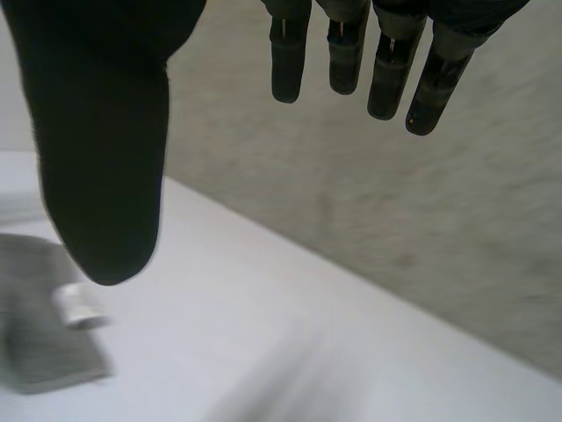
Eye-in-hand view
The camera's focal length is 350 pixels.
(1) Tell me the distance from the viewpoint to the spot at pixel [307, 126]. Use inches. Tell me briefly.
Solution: The depth of the spot at pixel [307, 126] is 27.4 inches.
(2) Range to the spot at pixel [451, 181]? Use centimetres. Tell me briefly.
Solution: In this image, the depth of the spot at pixel [451, 181] is roughly 59.3 centimetres.
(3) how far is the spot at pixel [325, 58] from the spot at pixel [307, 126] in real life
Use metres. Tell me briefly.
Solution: The spot at pixel [307, 126] and the spot at pixel [325, 58] are 0.131 metres apart.
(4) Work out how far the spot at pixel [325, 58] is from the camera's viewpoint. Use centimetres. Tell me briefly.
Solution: Looking through the camera, the spot at pixel [325, 58] is about 66.4 centimetres away.
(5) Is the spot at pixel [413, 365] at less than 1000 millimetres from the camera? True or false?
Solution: True
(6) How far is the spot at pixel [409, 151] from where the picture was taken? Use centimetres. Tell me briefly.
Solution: From the viewpoint of this photo, the spot at pixel [409, 151] is 61.7 centimetres away.
